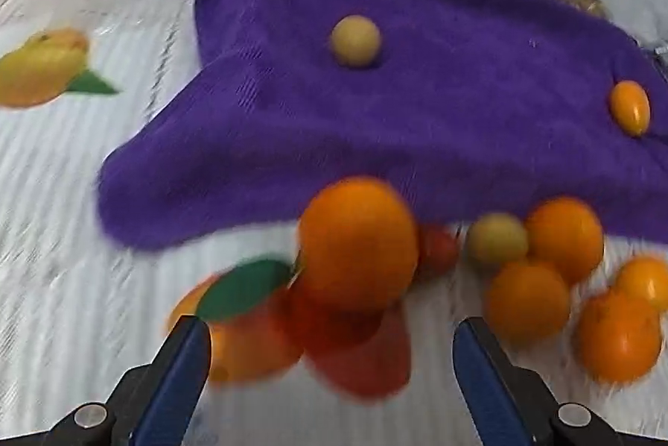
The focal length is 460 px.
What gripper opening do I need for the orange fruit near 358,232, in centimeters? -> 3.7 cm
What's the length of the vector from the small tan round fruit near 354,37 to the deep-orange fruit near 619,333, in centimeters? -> 18.3 cm
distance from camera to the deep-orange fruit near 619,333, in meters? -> 0.151 m
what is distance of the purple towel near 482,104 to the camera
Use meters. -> 0.244 m
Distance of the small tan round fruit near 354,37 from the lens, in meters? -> 0.219 m
